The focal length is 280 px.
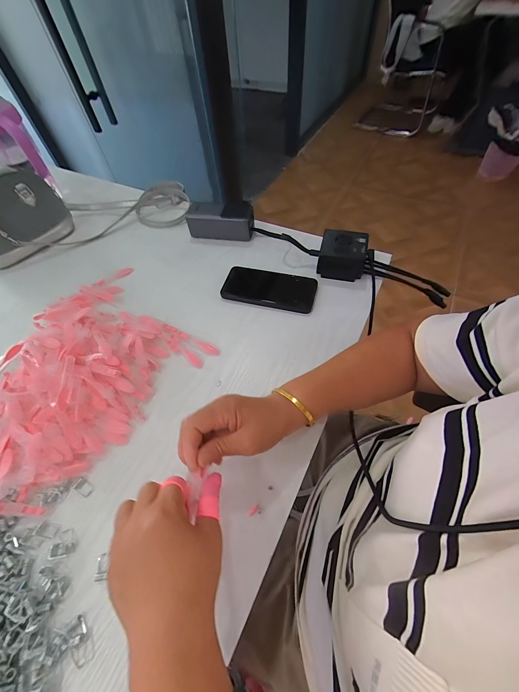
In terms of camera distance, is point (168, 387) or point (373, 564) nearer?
point (373, 564)

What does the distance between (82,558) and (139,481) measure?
0.281 ft

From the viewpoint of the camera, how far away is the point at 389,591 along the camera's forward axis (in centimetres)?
20.1

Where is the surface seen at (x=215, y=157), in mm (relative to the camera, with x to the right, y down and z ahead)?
(-220, -949, 1396)

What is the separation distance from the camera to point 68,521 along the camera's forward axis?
0.313m

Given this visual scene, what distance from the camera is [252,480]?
0.322 m

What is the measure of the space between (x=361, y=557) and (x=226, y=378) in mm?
254

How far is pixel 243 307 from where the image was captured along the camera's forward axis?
0.475m

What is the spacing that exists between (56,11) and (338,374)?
1965 mm

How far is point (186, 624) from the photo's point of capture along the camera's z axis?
0.175m

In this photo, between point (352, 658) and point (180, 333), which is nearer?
point (352, 658)

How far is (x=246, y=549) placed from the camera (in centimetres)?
28.7

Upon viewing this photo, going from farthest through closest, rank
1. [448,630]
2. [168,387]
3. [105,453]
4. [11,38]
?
[11,38] → [168,387] → [105,453] → [448,630]

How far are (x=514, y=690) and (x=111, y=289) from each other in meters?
0.598

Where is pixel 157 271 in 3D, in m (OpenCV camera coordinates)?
(-0.194, -0.143, 0.530)

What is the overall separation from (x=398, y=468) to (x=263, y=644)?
30.2cm

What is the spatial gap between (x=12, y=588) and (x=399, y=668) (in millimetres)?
348

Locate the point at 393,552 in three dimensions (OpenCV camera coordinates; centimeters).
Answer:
(10.5, 16.3, 21.8)

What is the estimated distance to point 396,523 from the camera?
24.2cm

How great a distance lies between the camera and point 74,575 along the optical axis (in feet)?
0.942

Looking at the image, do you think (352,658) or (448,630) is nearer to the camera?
(448,630)

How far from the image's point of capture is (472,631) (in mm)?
157

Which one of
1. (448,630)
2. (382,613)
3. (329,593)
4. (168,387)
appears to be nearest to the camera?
(448,630)
